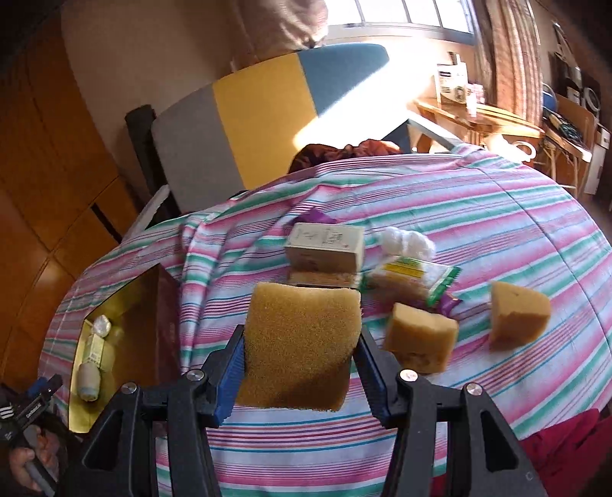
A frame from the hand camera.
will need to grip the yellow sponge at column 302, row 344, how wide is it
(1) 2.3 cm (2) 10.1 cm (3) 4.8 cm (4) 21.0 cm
3
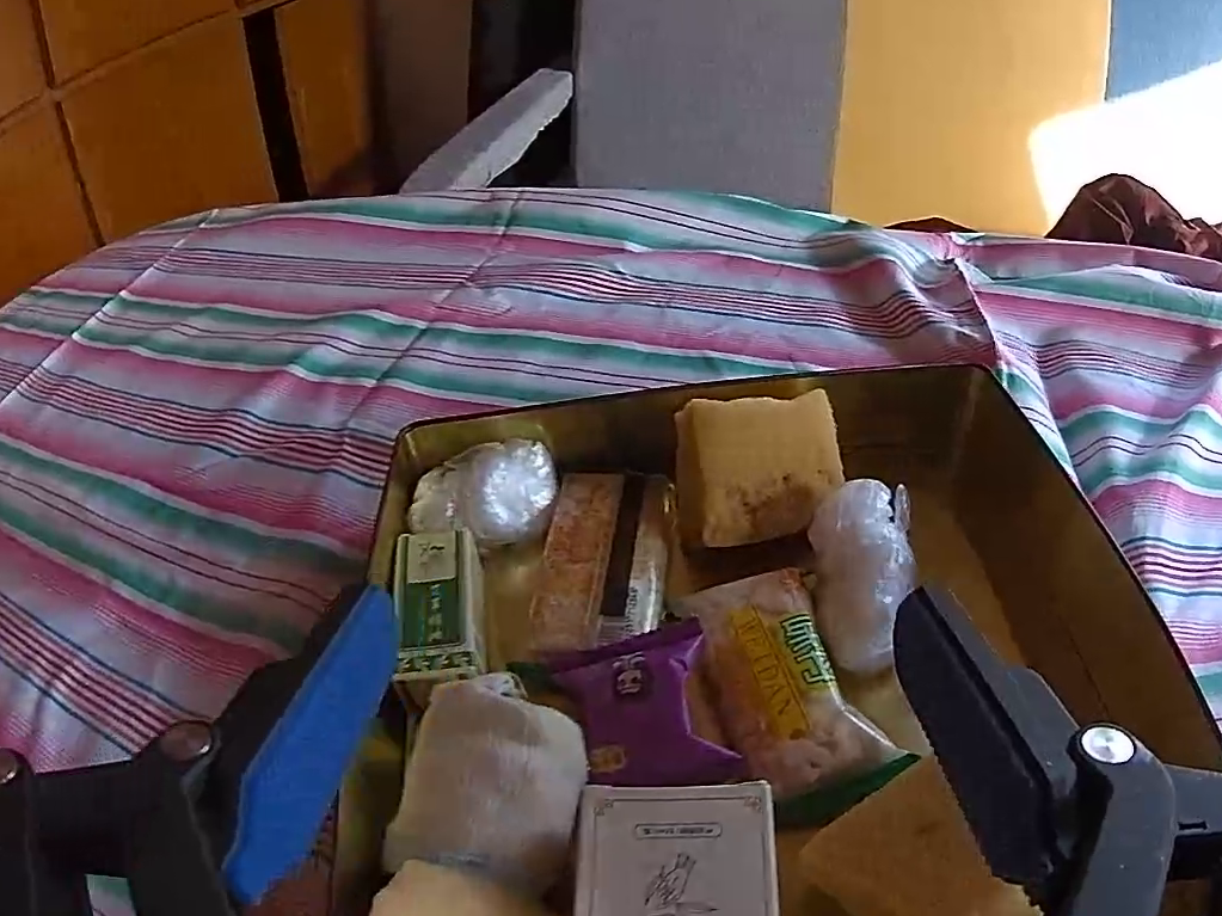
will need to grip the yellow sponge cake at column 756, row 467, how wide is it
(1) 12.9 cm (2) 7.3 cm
2
